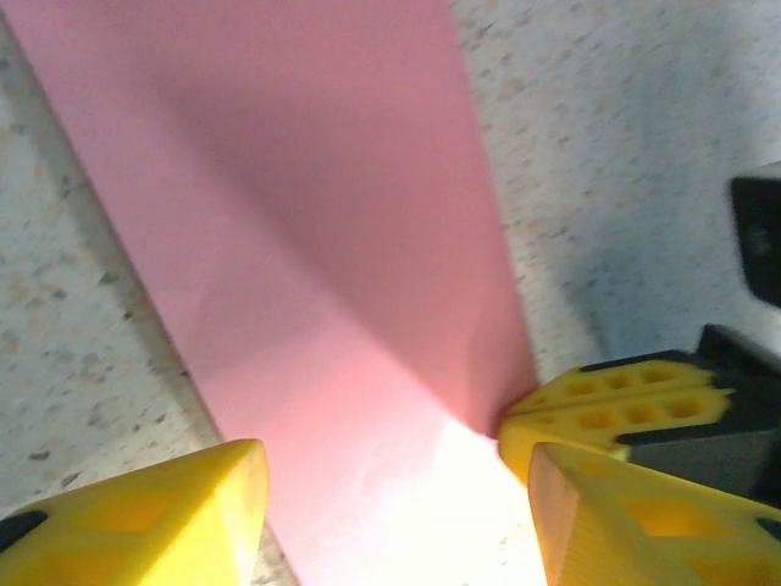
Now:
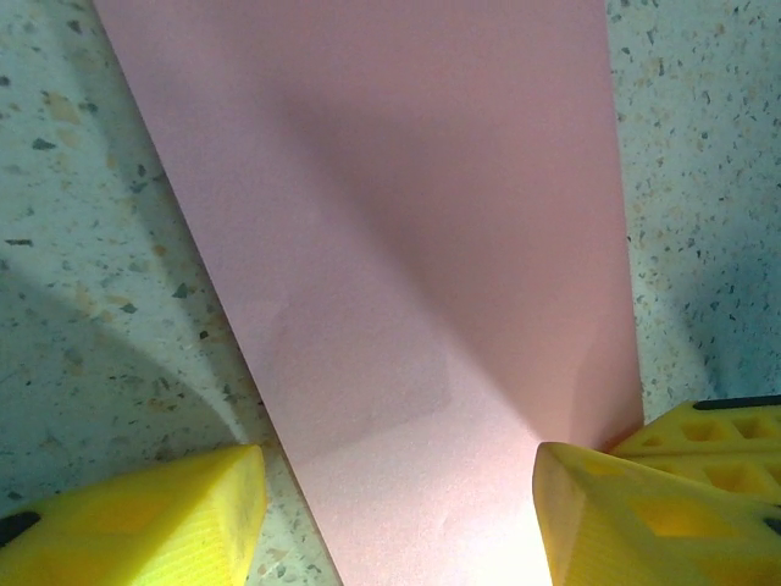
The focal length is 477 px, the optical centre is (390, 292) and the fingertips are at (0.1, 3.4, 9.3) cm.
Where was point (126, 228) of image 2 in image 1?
[55, 227]
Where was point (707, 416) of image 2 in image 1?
[584, 373]
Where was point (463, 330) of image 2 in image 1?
[363, 309]
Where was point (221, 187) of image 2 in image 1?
[138, 191]
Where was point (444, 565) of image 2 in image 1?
[366, 518]
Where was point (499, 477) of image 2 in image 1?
[409, 436]
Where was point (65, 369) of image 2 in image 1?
[3, 347]
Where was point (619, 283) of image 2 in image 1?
[501, 266]
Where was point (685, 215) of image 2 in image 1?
[555, 207]
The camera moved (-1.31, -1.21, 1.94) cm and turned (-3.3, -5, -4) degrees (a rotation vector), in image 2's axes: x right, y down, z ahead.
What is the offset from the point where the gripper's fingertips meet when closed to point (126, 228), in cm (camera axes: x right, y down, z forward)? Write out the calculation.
Same point in image 1: (55, 227)
Lens distortion: small
With the camera's turn undone = (55, 227) rotated by (3.3, 5, 4) degrees = (117, 182)
Disparity in y = 182 - 228 = -46 px
Pixels from centre = 182 - 292 = -110 px
Depth = (focal length × move down - pixels from centre × move ahead) / disparity = (477 × (-1.21) - (-110) × 1.94) / (-46) = (-577.17 - (-213.4)) / (-46) = -363.77 / (-46) = 7.9 cm
Right of the camera = (x - centre x) × depth / focal length = (126 - 390) × 7.9 / 477 = -4.4 cm
Down from the camera = (y - centre y) × depth / focal length = (228 - 292) × 7.9 / 477 = -1.1 cm
Offset = (right, down, depth) - fingertips = (-4.4, -1.1, 7.9) - (0.1, 3.4, 9.3) = (-4.5, -4.5, -1.4) cm
Between the fingers? no
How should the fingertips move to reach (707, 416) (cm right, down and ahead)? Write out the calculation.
Same point in image 1: (584, 373)
Lens distortion: small
With the camera's turn undone = (584, 373) rotated by (3.3, 5, 4) degrees = (627, 363)
Disparity in x = 627 - 707 = -80 px
Pixels from centre = 627 - 390 = 237 px
Depth = (focal length × move right - pixels from centre × move ahead) / disparity = (477 × (-1.31) - 237 × 1.94) / (-80) = (-624.87 - 459.78) / (-80) = -1084.65 / (-80) = 13.6 cm
Right of the camera ≈ 9.2 cm
Down from the camera ≈ 3.6 cm
Offset = (right, down, depth) - fingertips = (9.2, 3.6, 13.6) - (0.1, 3.4, 9.3) = (9.1, 0.2, 4.3) cm
Between the fingers? no
